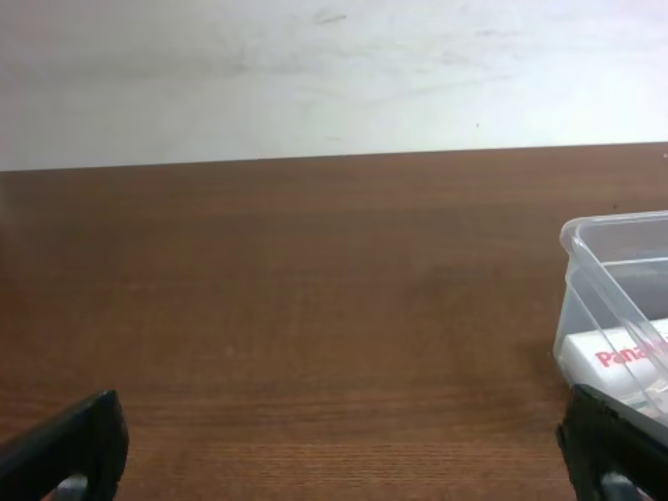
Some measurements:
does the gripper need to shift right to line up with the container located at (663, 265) Yes
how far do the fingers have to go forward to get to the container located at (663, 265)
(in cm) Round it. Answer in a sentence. The forward offset of the container located at (663, 265) from the gripper's fingertips along the gripper's pointing direction is 19 centimetres.
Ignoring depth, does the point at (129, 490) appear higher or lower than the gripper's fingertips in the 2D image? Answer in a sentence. The point at (129, 490) is lower in the 2D image.
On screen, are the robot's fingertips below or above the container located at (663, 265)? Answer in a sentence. In the shot, the robot's fingertips are below the container located at (663, 265).
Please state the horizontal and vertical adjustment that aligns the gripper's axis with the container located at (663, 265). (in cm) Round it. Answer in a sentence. The in-plane displacement from the gripper axis to the container located at (663, 265) amounts to 21 centimetres right and 6 centimetres down.
